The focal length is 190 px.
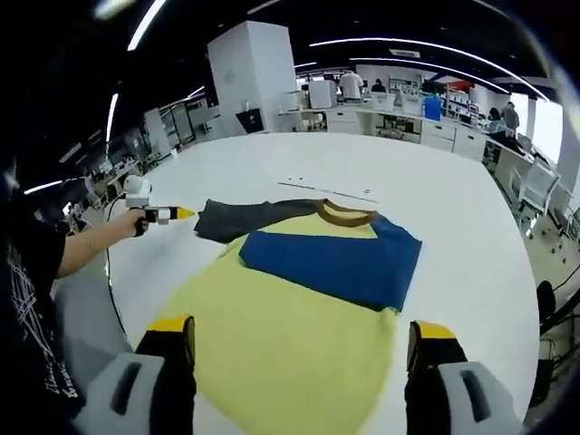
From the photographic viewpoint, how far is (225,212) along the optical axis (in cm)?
45.7

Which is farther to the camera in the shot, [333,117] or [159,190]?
[333,117]

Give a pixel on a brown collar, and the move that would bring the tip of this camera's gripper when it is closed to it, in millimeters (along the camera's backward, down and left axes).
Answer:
(349, 214), offset (-259, -94, -93)

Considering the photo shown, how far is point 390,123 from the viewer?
342.9cm

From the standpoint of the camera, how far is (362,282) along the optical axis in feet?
0.87

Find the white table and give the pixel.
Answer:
(471, 272)

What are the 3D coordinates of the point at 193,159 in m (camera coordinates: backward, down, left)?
(-1.064, -0.486, 0.702)

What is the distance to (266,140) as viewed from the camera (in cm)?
100.4

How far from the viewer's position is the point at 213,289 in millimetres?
296

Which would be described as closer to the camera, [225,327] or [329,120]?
[225,327]

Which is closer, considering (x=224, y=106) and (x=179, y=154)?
(x=179, y=154)

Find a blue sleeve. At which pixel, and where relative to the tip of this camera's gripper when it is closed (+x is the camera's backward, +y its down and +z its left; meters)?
(331,263), offset (-0.175, -0.007, -0.040)

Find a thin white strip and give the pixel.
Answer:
[331, 190]

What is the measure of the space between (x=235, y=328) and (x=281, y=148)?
0.80 meters

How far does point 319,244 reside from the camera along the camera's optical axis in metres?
0.34

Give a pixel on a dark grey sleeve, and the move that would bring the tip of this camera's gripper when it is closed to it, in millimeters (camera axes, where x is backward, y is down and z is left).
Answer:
(240, 217), offset (-308, -91, 149)

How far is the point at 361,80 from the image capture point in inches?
121.65

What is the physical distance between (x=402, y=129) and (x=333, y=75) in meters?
2.31

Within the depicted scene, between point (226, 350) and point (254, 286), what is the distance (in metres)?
0.11

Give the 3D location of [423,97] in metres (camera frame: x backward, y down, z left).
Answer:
(-1.365, -1.496, -1.371)

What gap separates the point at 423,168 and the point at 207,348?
0.75 meters

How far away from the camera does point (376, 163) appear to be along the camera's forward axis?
0.58 meters
